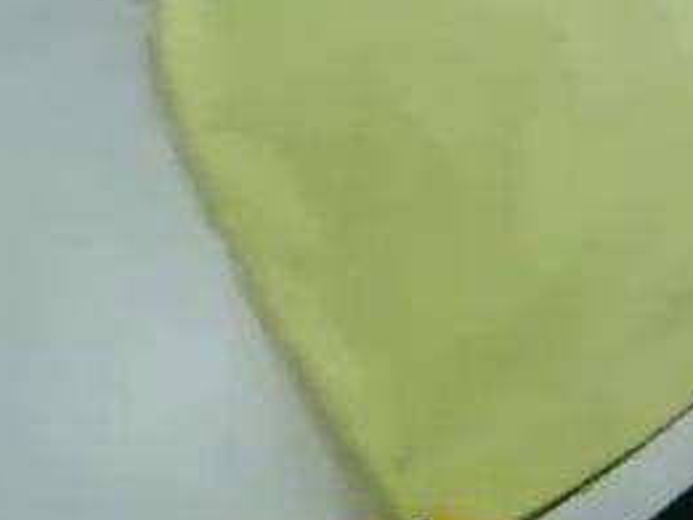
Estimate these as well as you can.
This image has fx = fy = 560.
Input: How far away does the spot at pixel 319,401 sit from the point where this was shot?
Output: 14.3 cm.
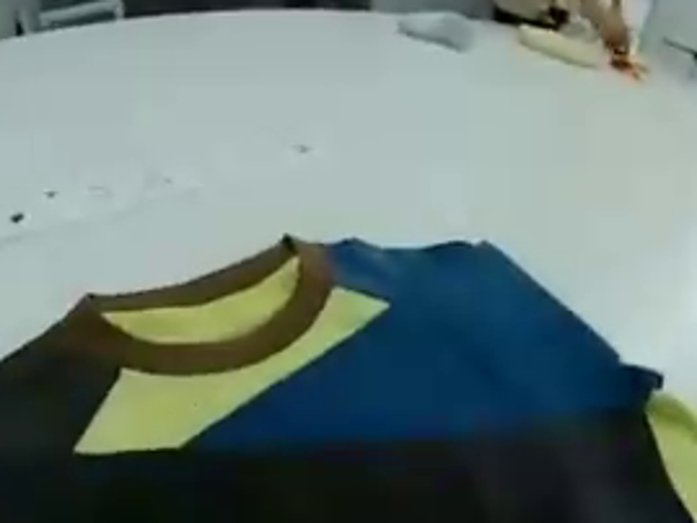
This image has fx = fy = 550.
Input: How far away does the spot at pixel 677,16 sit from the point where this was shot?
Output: 118.3 cm.
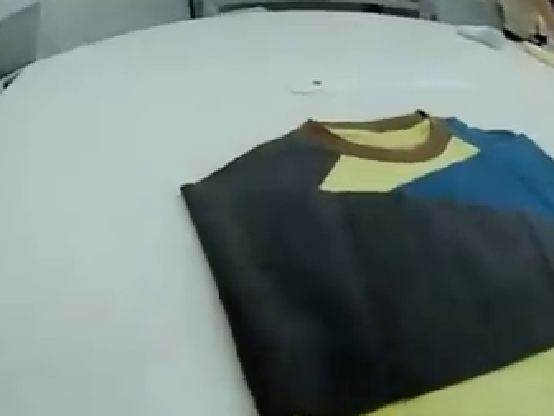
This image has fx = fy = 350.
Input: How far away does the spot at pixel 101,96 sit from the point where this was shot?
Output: 37.4 cm.
